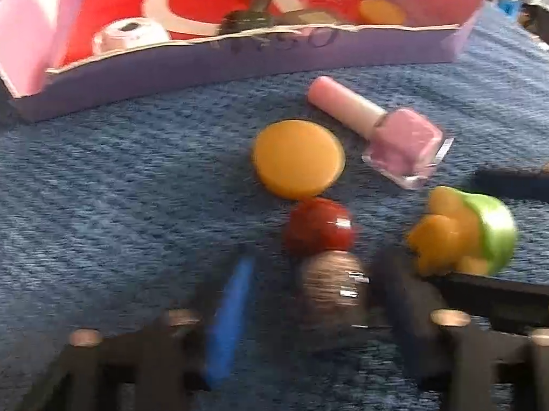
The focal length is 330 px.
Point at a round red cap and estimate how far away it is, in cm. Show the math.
Pixel: (319, 231)
Edges: (283, 232), (351, 220)
Apparent span = sqrt((351 - 283)^2 + (232 - 220)^2) = 69 px
True span: about 2.5 cm
Depth = focal length * true span / apparent span = 330 * 2.5 / 69 = 12.0 cm
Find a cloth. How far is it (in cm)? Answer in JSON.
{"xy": [46, 202], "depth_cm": 11.8}
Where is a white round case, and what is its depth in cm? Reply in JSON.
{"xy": [130, 32], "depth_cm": 15.3}
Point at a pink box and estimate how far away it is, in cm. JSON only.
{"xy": [229, 68], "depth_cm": 17.2}
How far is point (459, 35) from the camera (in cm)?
21.4
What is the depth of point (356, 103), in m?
0.17
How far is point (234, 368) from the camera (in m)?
0.10
